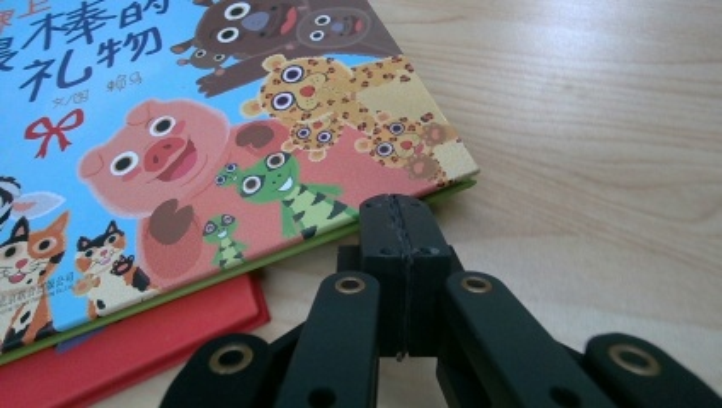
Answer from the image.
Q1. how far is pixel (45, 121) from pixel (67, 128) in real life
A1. The segment joining pixel (67, 128) and pixel (45, 121) has a length of 0.012 meters.

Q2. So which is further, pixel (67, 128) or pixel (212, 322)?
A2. Ranking pixel (67, 128) and pixel (212, 322) by depth, the farther comes out as pixel (67, 128).

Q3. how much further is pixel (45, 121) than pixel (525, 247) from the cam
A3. Pixel (45, 121) sits deeper in the scene than pixel (525, 247), by 0.027 meters.

